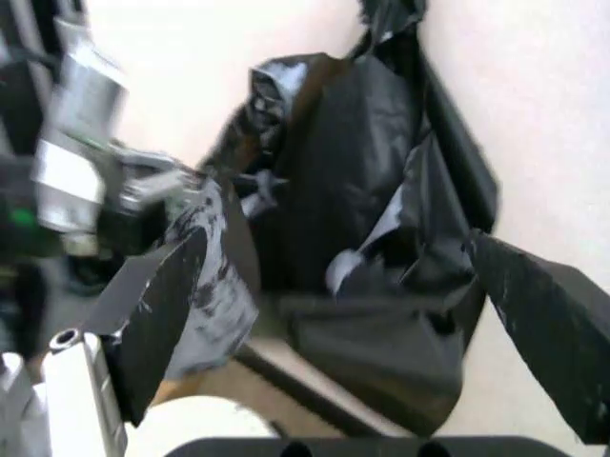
Determine whether the point at column 594, row 224 is positioned farther from the camera than the point at column 160, row 27.
No
Which lies at a shorter distance from the camera: the point at column 262, row 396 or the point at column 354, row 23? Reply in plain English.
The point at column 354, row 23 is closest.
I'd like to know which is nearer the camera: the point at column 354, row 42 or the point at column 247, row 59. Reply in plain English.
The point at column 354, row 42 is closer.
Checking: how far is the point at column 306, row 416 from my camera right now? Reply in plain English.
66.6 centimetres or so.
Estimate the real-world distance between the point at column 160, row 27 and the point at column 262, row 396. Reply in plain English.
I get 58.7 centimetres.
